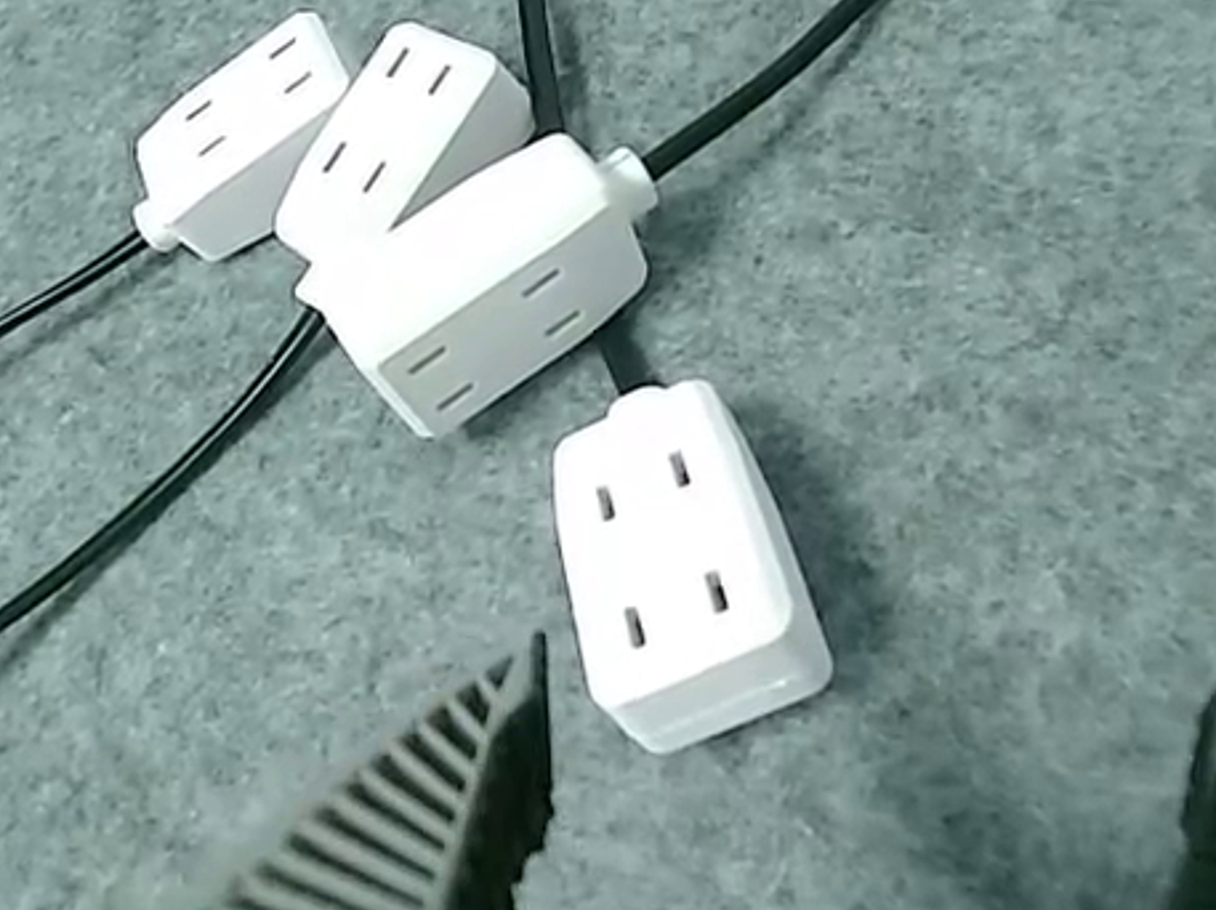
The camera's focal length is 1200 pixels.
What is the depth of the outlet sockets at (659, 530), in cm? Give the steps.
True size ≈ 4.8 cm
Opposite edges: (613, 402), (730, 727)
Size in the image = √((730 − 613)² + (727 − 402)²) = 345 px
Depth = focal length × true size / size in the image = 1200 × 4.8 / 345 = 16.7 cm
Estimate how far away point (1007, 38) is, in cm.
19.5
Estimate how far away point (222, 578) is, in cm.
20.8
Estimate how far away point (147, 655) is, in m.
0.206
